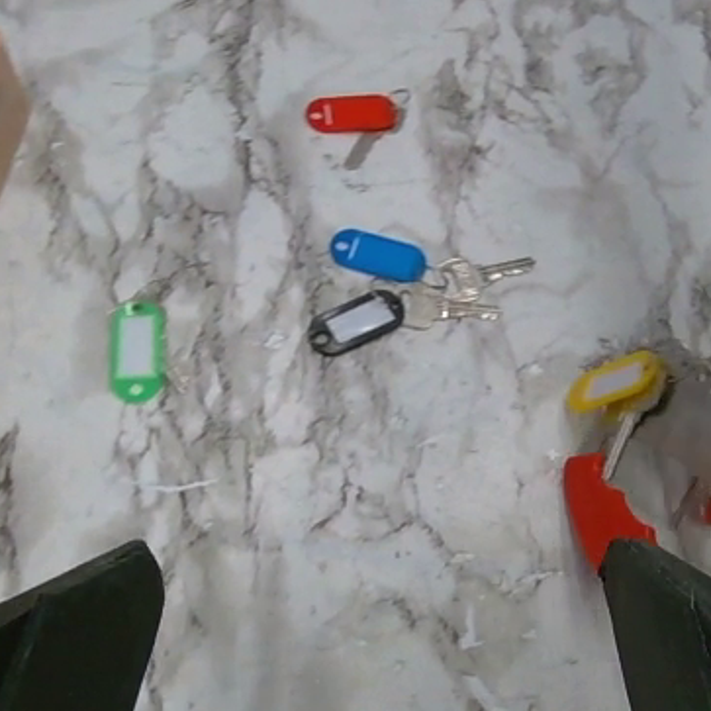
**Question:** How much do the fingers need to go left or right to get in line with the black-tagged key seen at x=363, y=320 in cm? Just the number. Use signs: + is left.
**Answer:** 1.8

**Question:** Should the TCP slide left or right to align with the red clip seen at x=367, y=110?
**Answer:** left

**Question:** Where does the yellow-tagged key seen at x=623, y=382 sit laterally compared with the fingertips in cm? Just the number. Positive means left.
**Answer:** -9.6

